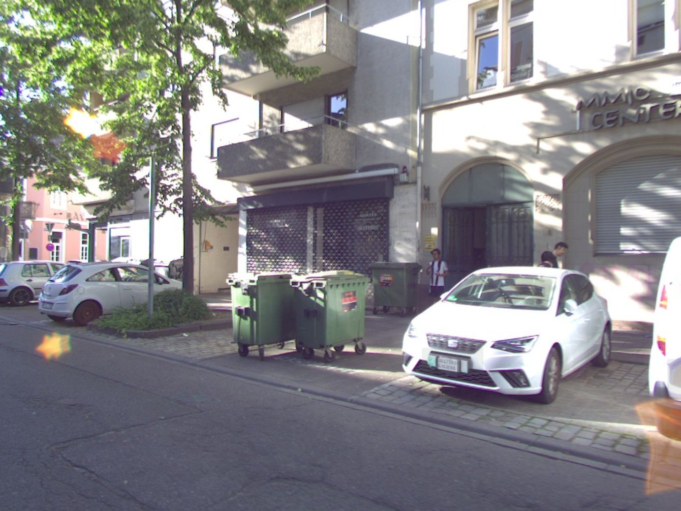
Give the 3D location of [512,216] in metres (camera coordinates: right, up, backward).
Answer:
(4.06, 0.90, -12.23)

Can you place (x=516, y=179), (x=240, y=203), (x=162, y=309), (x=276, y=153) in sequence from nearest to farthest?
(x=162, y=309), (x=516, y=179), (x=276, y=153), (x=240, y=203)

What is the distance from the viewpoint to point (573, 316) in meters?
6.24

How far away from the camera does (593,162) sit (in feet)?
36.3

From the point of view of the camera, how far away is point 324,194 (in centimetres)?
1487

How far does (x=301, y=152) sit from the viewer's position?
14.2 meters

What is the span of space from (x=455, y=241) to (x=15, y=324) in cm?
1162

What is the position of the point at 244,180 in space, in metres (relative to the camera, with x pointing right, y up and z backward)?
(-3.12, 2.36, -16.26)

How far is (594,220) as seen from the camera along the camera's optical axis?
36.7 feet

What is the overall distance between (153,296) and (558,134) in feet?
33.6

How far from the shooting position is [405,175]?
1361 centimetres

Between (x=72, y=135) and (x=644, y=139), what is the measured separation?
1771 cm

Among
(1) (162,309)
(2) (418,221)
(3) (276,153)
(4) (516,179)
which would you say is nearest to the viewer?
(1) (162,309)

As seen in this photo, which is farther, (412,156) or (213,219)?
(412,156)

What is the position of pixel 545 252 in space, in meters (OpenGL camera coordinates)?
(3.82, 0.06, -9.68)

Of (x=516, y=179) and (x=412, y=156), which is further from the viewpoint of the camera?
(x=412, y=156)

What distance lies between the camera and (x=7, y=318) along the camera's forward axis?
13.7 meters

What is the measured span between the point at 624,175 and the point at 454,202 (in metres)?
3.81

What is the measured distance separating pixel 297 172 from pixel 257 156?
4.80 ft

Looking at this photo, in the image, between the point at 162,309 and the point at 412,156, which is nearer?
the point at 162,309

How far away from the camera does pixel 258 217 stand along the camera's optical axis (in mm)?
17264

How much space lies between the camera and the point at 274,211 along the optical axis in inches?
649

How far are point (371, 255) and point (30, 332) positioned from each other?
8762 mm
